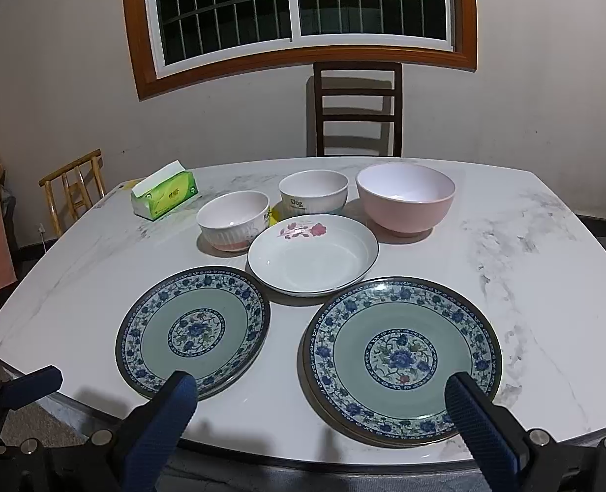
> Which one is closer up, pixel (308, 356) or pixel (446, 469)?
pixel (446, 469)
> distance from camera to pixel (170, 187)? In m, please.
0.603
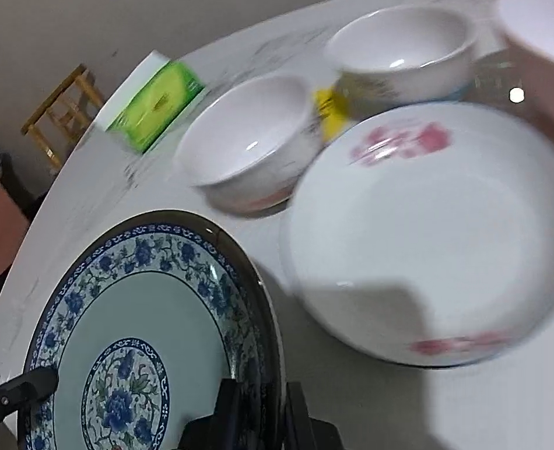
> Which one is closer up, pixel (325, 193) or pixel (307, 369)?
pixel (307, 369)
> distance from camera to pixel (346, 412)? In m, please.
0.162
